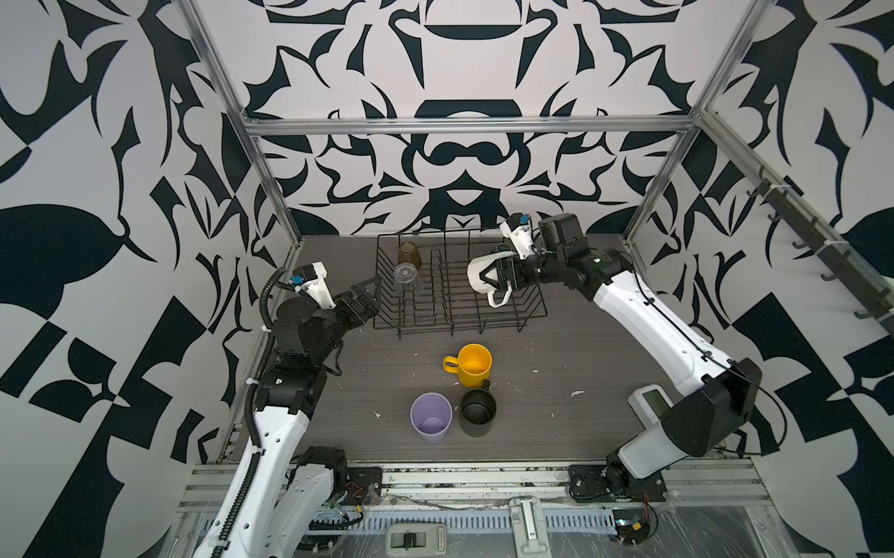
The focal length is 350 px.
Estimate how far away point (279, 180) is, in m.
1.110
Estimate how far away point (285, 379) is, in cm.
51.8
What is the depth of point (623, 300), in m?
0.511
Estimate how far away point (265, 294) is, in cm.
47.9
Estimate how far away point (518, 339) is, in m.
0.996
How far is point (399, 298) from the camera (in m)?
1.039
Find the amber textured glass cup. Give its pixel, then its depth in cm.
(408, 253), 105.8 cm
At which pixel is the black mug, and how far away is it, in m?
(478, 408), 0.854 m
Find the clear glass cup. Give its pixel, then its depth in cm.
(406, 275), 98.4 cm
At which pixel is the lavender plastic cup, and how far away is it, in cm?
(431, 413), 73.5 cm
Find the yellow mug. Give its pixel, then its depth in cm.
(472, 364), 91.8 cm
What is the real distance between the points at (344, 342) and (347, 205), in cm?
66.3
